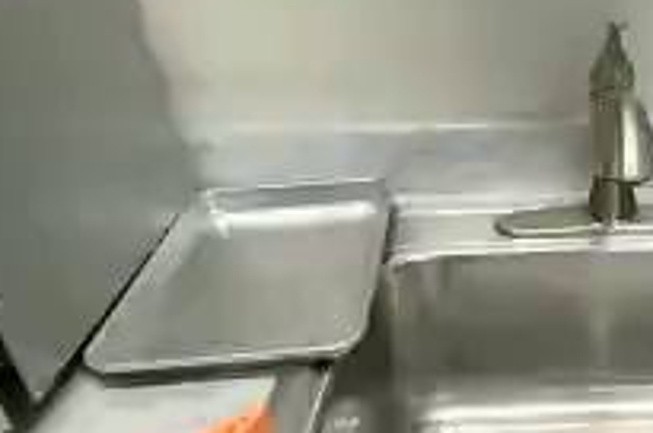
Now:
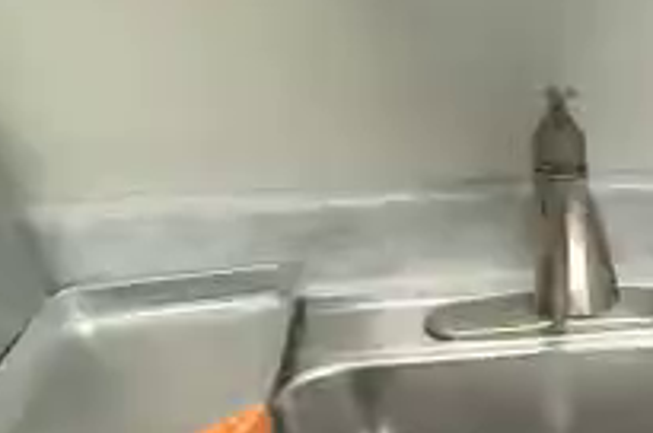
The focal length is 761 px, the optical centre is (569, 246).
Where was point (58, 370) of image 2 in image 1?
[200, 253]
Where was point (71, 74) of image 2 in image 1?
[223, 12]
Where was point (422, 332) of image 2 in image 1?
[494, 231]
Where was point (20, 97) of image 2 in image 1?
[182, 29]
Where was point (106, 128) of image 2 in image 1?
[246, 58]
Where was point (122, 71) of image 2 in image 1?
[263, 11]
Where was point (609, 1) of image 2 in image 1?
out of view
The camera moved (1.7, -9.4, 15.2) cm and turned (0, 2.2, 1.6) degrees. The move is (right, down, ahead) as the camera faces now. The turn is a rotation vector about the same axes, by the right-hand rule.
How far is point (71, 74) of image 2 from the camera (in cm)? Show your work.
In image 1: (223, 12)
Lens distortion: small
With the camera's turn undone = (223, 12) rotated by (0, -2.2, -1.6) degrees = (181, 18)
Shift in x = 181 - 71 = 110 px
Pixels from centre = 181 - 569 = -388 px
Depth = (focal length * move right - pixels from centre * move ahead) / shift = (761 * 1.7 - (-388) * 15.2) / 110 = (1293.7 - (-5897.6)) / 110 = 7191.3 / 110 = 65.4 cm
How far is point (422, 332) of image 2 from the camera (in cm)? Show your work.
In image 1: (494, 231)
Lens distortion: small
With the camera's turn undone = (494, 231) rotated by (0, -2.2, -1.6) degrees = (464, 233)
Shift in y = 233 - 332 = -99 px
Pixels from centre = 233 - 246 = -13 px
Depth = (focal length * move down - pixels from centre * move ahead) / shift = (761 * (-9.4) - (-13) * 15.2) / (-99) = (-7153.4 - (-197.6)) / (-99) = -6955.8 / (-99) = 70.3 cm
